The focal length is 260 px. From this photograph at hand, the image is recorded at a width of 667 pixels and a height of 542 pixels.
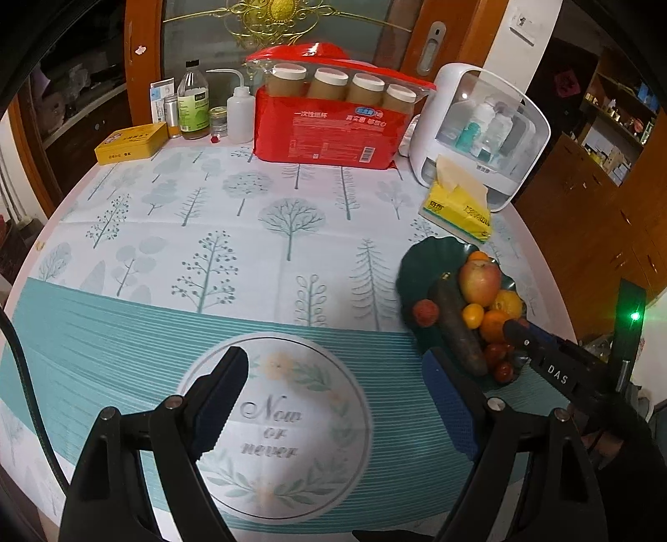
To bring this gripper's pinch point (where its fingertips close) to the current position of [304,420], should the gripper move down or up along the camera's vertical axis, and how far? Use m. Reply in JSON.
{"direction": "down", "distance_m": 0.100}

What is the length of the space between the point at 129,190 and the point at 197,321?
330mm

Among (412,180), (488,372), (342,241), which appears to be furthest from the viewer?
(412,180)

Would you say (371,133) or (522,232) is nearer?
(371,133)

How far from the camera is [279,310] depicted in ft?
0.941

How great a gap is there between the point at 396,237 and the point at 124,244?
1.399 feet

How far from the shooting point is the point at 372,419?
0.779ft

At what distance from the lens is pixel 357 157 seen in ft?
1.518

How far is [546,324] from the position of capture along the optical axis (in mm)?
361

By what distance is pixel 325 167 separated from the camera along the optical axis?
46.9 cm

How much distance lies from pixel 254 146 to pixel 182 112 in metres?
0.199

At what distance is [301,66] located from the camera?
11.59 inches

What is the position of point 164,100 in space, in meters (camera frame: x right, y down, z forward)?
(-0.394, -0.429, 0.388)

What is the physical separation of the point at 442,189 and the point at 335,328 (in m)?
0.316

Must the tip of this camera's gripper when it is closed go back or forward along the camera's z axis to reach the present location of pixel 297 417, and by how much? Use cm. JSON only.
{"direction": "forward", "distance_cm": 9.6}

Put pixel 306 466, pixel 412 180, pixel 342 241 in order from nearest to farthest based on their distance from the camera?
1. pixel 306 466
2. pixel 342 241
3. pixel 412 180

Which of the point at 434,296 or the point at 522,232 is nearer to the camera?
the point at 434,296

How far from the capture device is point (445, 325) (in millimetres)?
286

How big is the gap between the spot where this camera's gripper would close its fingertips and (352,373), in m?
0.147

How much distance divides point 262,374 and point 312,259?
0.527ft

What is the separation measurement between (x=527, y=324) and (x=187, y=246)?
431mm

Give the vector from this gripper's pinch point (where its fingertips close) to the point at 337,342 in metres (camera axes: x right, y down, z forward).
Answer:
(0.007, 0.031, 0.148)

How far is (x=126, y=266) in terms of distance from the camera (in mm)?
270

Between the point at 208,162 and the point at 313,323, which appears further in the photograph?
the point at 208,162

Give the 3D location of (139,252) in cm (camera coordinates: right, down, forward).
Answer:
(-27.2, -4.4, 28.7)

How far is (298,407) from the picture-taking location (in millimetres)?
232

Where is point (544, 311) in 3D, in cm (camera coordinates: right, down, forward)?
(42.2, 5.7, 37.8)
